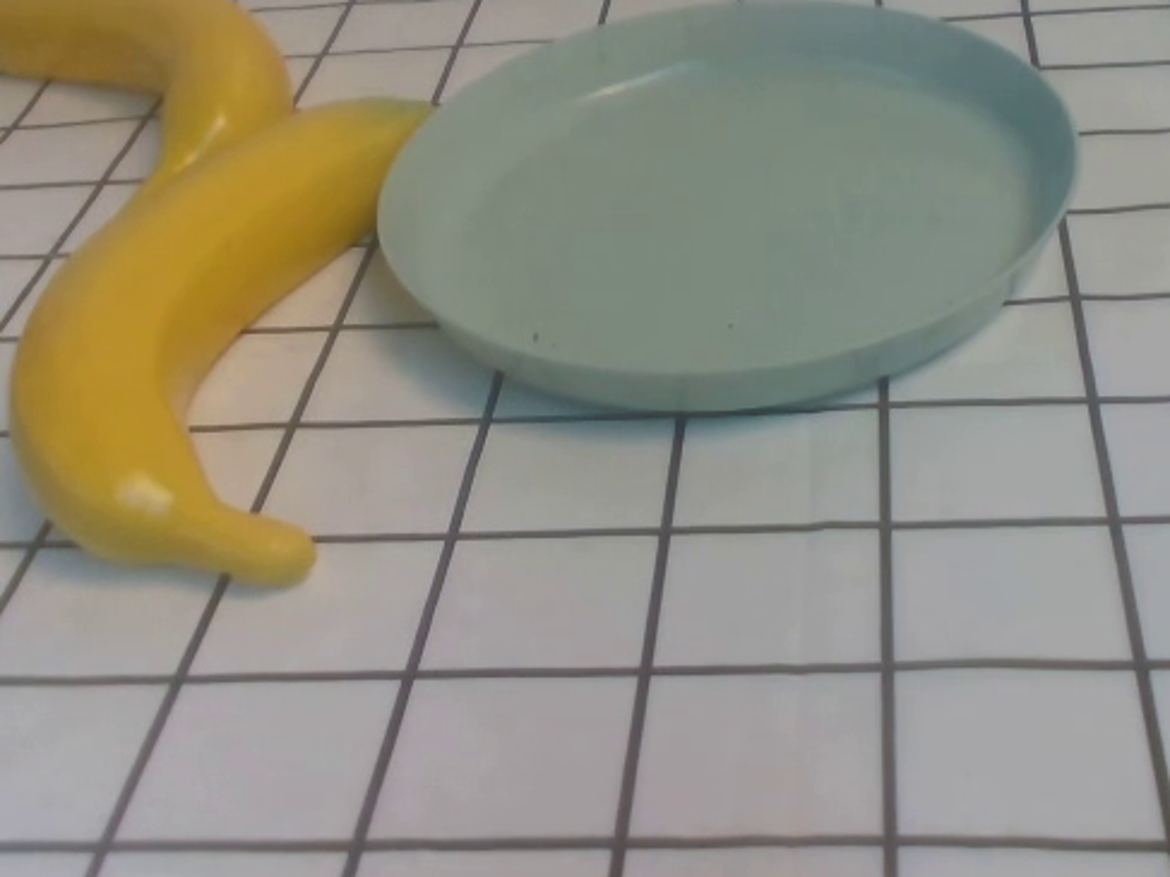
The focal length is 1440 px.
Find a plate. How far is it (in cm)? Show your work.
Location: (731, 205)
Opposite edges: (380, 206), (1065, 206)
Apparent size = 1065 - 380 = 685 px
True size: about 17.9 cm
Depth = focal length * true size / apparent size = 1440 * 17.9 / 685 = 37.6 cm
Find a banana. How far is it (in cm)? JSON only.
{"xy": [138, 313], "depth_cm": 33.3}
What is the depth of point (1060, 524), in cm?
31.1
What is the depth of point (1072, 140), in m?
0.39
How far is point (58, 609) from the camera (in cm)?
31.2
